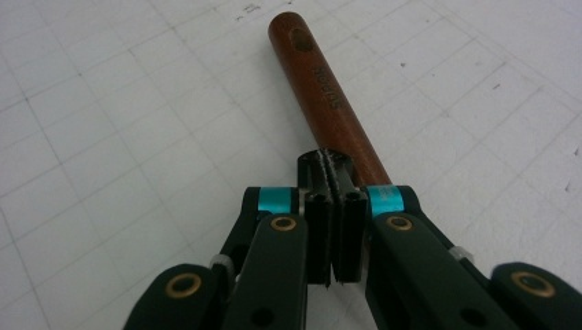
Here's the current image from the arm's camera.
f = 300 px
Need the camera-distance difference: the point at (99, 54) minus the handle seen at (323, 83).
22 mm
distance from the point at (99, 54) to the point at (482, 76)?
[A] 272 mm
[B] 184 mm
[B]
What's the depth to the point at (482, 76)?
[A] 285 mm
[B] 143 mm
[B]
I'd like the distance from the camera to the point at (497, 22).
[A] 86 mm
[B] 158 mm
[B]
